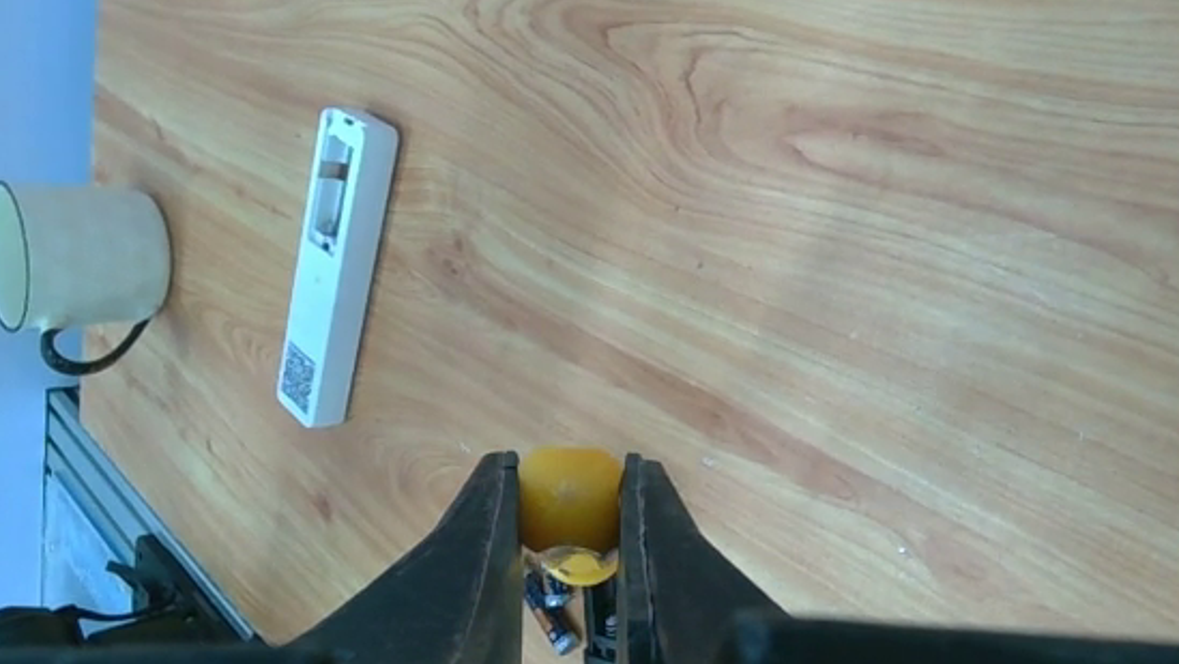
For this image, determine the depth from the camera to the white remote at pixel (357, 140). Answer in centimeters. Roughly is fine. Estimated at 39 cm.
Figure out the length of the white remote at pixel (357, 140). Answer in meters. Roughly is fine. It's about 0.15 m long.
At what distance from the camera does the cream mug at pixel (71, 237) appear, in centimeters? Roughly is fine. About 53 cm.
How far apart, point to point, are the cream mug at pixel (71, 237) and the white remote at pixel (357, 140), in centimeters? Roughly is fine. It's about 24 cm.
